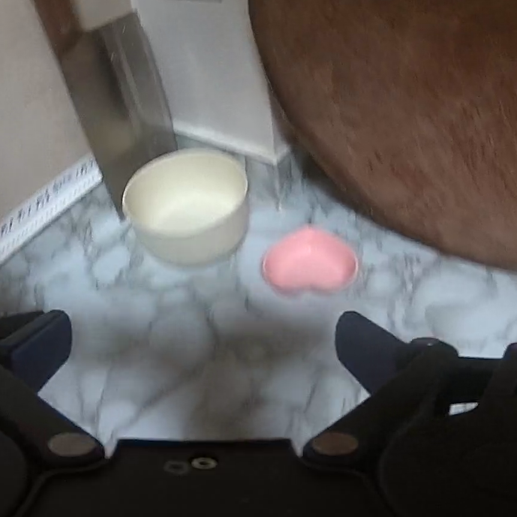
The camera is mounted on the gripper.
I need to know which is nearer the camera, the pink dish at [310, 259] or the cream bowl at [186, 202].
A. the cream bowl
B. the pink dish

B

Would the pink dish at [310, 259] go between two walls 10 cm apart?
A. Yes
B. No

A

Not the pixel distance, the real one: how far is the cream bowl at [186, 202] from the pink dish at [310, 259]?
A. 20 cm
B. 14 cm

B

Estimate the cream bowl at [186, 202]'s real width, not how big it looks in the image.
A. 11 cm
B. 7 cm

A

